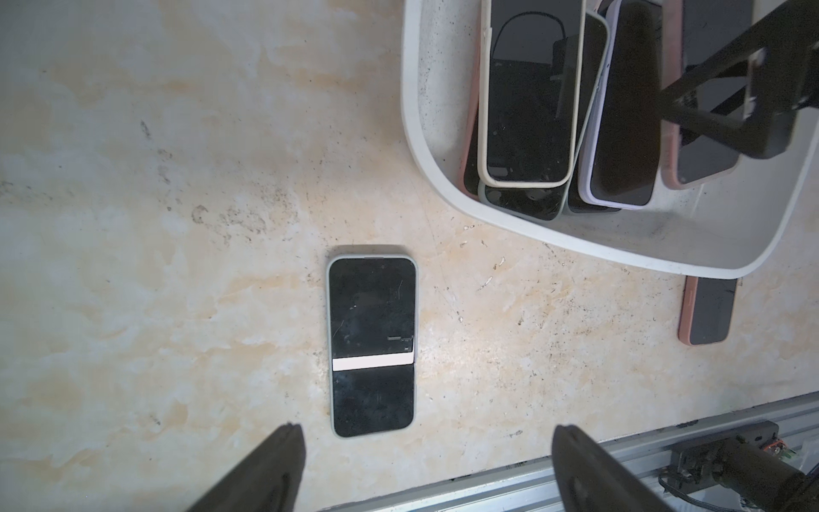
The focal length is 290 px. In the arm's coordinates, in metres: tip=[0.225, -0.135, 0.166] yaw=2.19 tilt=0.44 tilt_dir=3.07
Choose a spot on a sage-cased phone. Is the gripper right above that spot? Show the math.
Sage-cased phone: at (373, 342)
Going straight down, the gripper lands at: (366, 309)
Error right in the image ≈ 0.004 m
Error up in the image ≈ -0.026 m
Image right, in the arm's axes = (cos(yaw), sin(yaw)) = (cos(2.19), sin(2.19)) = (-0.580, 0.814)
Image up, in the arm's axes = (-sin(yaw), cos(yaw)) = (-0.814, -0.580)
Move = error right × image right + error up × image up = 0.004 × (-0.580, 0.814) + (-0.026) × (-0.814, -0.580) = (0.019, 0.018) m
New position = tip + move = (0.225, -0.135) + (0.019, 0.018) = (0.244, -0.117) m
Length of the move = √(0.019² + 0.018²) = 0.026 m
Lined up (within 0.02 m)? 0.026 ≥ 0.02, so no
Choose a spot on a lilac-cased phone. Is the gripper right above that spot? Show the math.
Lilac-cased phone: at (620, 110)
Going straight down, the gripper lands at: (366, 309)
Error right in the image ≈ 0.195 m
Error up in the image ≈ 0.147 m
Image right, in the arm's axes = (cos(yaw), sin(yaw)) = (cos(2.19), sin(2.19)) = (-0.580, 0.814)
Image up, in the arm's axes = (-sin(yaw), cos(yaw)) = (-0.814, -0.580)
Move = error right × image right + error up × image up = 0.195 × (-0.580, 0.814) + 0.147 × (-0.814, -0.580) = (-0.233, 0.073) m
New position = tip + move = (0.225, -0.135) + (-0.233, 0.073) = (-0.008, -0.062) m
Length of the move = √((-0.233)² + 0.073²) = 0.244 m
Lined up (within 0.02 m)? 0.244 ≥ 0.02, so no
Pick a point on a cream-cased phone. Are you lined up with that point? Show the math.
Cream-cased phone: at (530, 96)
Going straight down, the gripper lands at: (366, 309)
Error right in the image ≈ 0.113 m
Error up in the image ≈ 0.148 m
Image right, in the arm's axes = (cos(yaw), sin(yaw)) = (cos(2.19), sin(2.19)) = (-0.580, 0.814)
Image up, in the arm's axes = (-sin(yaw), cos(yaw)) = (-0.814, -0.580)
Move = error right × image right + error up × image up = 0.113 × (-0.580, 0.814) + 0.148 × (-0.814, -0.580) = (-0.186, 0.006) m
New position = tip + move = (0.225, -0.135) + (-0.186, 0.006) = (0.039, -0.129) m
Length of the move = √((-0.186)² + 0.006²) = 0.186 m
Lined up (within 0.02 m)? 0.186 ≥ 0.02, so no
